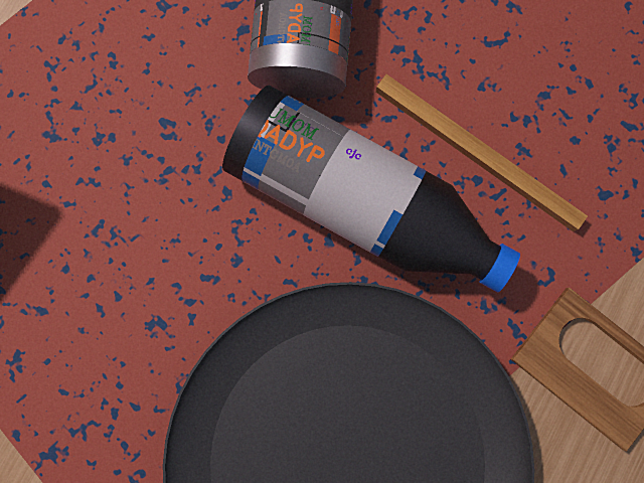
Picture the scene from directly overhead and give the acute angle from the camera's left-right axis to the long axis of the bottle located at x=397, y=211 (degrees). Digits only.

29

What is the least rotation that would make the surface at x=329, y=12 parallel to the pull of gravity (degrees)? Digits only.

56

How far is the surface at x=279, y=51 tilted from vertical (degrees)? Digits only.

70

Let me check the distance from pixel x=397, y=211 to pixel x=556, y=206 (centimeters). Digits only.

12.8

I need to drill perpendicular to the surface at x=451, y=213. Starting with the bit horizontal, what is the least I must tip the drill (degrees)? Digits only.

56

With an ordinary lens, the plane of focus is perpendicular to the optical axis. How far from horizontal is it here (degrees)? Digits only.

6

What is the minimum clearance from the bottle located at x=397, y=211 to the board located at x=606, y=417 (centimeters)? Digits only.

4.3

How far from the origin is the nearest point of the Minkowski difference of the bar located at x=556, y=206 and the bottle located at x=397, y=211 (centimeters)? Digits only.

3.6

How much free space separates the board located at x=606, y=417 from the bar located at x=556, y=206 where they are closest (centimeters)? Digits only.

4.0

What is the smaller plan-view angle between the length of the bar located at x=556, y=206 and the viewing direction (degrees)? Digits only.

55

